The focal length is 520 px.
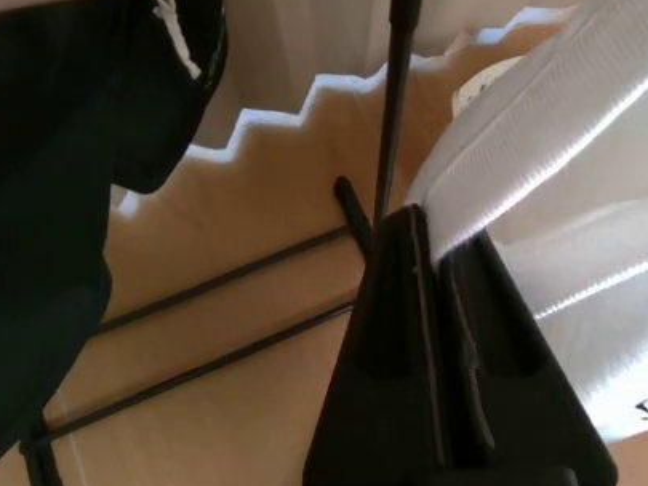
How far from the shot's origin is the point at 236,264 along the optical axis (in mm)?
1148

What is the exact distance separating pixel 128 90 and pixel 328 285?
30.15 inches

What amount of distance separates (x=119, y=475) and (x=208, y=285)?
1.292ft

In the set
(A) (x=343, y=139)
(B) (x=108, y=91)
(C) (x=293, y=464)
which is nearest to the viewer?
(B) (x=108, y=91)

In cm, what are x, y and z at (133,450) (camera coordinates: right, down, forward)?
(-36.0, 39.8, 104.4)

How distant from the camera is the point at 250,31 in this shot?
3.251ft

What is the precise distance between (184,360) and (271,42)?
0.658m

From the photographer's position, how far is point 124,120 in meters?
0.419

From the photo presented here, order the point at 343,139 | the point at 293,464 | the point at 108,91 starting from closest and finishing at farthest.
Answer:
the point at 108,91 < the point at 293,464 < the point at 343,139

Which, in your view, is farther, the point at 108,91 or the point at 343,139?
the point at 343,139

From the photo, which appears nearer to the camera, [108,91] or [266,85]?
[108,91]

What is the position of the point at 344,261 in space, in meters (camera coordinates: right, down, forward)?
(0.050, 0.039, 1.139)

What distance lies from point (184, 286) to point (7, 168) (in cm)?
86.1

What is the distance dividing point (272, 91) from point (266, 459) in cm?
77.1

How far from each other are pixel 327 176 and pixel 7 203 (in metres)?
0.924

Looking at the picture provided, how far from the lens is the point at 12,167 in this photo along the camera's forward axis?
30.0 cm

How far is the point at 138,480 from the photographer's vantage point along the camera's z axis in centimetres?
102.4

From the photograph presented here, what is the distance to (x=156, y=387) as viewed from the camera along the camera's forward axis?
106.8 cm

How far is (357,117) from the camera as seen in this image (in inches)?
49.74

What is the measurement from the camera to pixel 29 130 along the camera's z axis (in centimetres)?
29.4

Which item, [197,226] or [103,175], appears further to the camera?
[197,226]

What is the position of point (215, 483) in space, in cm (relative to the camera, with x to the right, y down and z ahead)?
(-20.1, 45.6, 101.0)

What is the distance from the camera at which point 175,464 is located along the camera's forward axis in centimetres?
102.8
